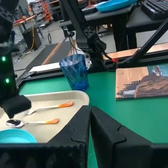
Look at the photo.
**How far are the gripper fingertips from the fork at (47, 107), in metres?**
~0.415 m

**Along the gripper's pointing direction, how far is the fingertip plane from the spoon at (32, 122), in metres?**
~0.301 m

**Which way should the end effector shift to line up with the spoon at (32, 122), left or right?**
left

